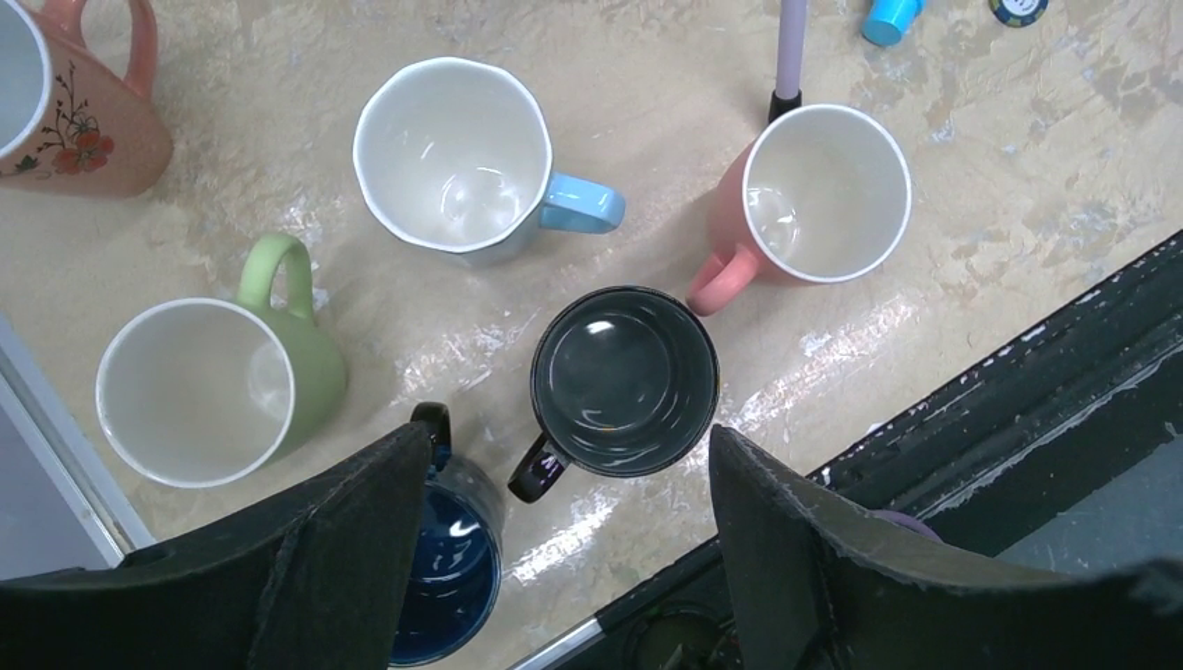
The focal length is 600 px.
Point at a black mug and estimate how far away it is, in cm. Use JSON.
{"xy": [627, 362], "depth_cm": 35.9}
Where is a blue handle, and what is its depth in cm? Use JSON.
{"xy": [581, 205], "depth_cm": 26.6}
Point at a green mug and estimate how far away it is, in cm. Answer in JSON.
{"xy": [219, 384], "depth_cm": 32.2}
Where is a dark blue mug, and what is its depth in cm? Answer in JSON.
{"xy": [454, 582], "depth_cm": 32.8}
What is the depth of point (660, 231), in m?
0.37
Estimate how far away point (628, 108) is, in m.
0.37
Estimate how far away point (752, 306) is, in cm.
37.7
